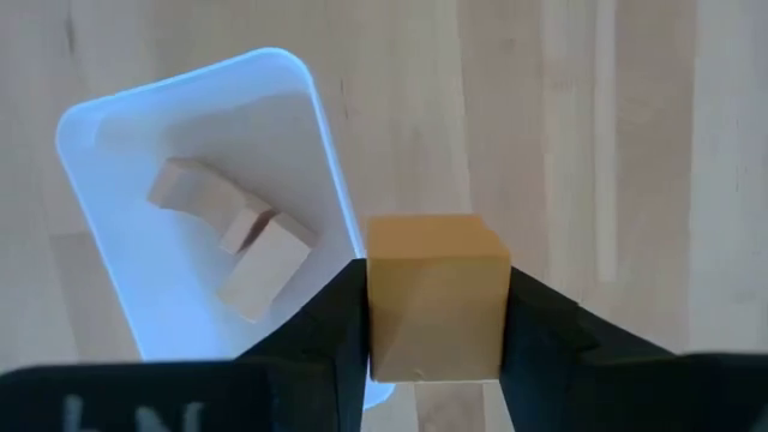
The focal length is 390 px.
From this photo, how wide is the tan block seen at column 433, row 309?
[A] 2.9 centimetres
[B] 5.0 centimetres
[A]
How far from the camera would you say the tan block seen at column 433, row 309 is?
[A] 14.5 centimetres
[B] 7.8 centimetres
[B]
